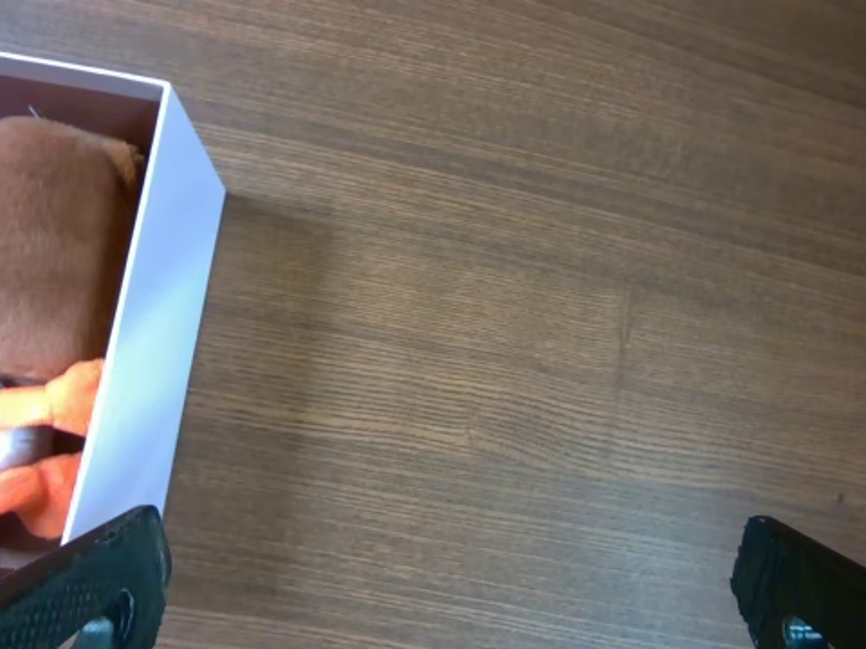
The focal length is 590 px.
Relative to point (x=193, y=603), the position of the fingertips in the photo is higher.
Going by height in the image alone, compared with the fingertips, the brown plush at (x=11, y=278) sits higher.
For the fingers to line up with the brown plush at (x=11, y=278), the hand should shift 6.2 inches left.
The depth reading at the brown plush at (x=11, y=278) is 7.9 inches.
